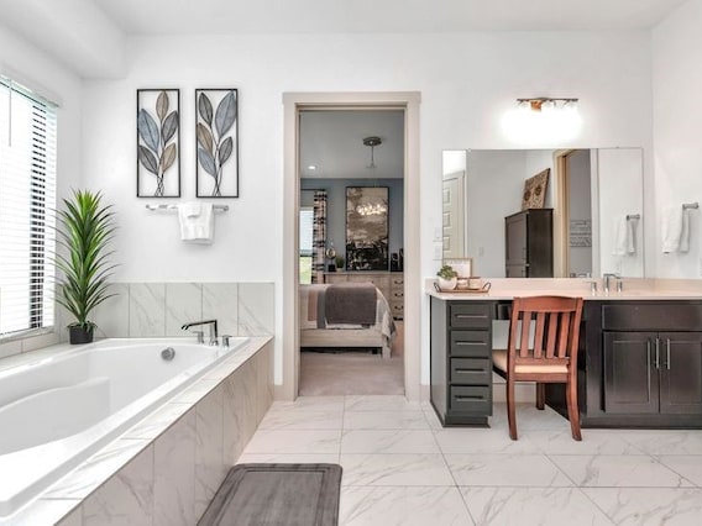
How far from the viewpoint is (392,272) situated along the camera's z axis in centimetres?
746

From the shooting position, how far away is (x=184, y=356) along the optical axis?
2737mm

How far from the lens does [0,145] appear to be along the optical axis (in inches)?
96.8

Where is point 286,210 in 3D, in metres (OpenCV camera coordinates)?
(-0.47, -0.38, 3.14)

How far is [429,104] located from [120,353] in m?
2.68

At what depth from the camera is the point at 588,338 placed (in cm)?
252

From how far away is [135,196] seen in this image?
3.15 meters

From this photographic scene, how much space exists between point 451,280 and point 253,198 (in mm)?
1525

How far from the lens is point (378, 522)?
1632 millimetres

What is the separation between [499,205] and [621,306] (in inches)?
42.1

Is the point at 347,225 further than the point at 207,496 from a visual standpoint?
Yes

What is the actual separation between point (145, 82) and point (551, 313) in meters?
3.15

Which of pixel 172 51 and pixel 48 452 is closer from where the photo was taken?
pixel 48 452

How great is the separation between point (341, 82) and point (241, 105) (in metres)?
0.75

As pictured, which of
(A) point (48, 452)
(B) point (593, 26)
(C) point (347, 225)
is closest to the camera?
(A) point (48, 452)

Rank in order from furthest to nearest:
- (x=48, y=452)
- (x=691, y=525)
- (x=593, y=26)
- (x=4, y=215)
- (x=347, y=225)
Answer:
1. (x=347, y=225)
2. (x=593, y=26)
3. (x=4, y=215)
4. (x=691, y=525)
5. (x=48, y=452)

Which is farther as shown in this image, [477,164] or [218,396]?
[477,164]

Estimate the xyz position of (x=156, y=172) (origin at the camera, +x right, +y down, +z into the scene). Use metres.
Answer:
(-1.41, -0.66, 3.14)

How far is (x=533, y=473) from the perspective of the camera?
202 cm

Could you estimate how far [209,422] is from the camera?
1772mm

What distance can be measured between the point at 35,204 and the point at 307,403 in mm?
2198

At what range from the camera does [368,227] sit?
764cm

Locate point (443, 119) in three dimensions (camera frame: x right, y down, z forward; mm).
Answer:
(667, -1042, 3123)
